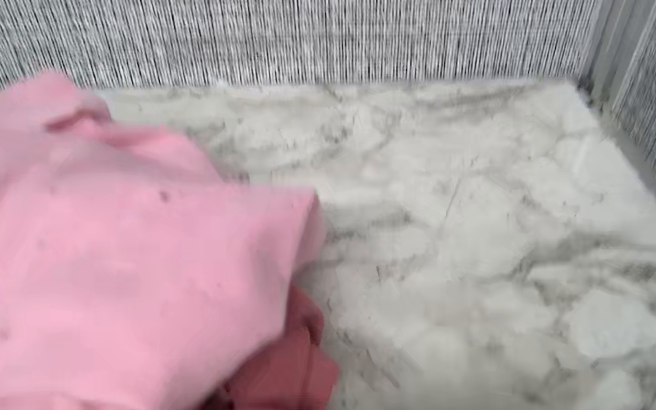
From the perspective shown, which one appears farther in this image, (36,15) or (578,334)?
(36,15)

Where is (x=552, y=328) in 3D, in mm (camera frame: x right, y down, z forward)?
(122, 63, 239)

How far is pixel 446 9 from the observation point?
43.9 centimetres

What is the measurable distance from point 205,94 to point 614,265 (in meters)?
0.352

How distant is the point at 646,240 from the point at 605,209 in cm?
3.1

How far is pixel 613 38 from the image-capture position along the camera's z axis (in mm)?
427

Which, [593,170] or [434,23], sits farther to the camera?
[434,23]

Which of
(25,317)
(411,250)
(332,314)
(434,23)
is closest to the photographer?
(25,317)

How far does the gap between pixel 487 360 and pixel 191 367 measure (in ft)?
0.483

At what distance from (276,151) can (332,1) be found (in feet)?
0.536

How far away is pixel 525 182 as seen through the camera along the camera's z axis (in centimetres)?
32.4

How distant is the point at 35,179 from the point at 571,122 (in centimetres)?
37.4

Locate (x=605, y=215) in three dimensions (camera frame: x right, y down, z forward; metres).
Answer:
(0.187, 0.007, 0.296)

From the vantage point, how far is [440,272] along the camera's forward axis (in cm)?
27.0

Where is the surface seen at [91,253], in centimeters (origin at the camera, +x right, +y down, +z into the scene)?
(-8.6, 1.7, 17.6)

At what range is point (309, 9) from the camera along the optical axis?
0.443m

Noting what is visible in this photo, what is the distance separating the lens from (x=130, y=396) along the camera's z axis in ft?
0.493

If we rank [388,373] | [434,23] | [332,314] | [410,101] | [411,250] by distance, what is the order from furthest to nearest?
[434,23]
[410,101]
[411,250]
[332,314]
[388,373]

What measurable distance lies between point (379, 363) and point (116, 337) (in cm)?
12.5

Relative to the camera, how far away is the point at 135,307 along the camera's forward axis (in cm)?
16.2

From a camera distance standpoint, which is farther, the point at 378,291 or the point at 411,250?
the point at 411,250

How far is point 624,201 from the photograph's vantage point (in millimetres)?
305

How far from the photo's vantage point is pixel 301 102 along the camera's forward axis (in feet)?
1.360
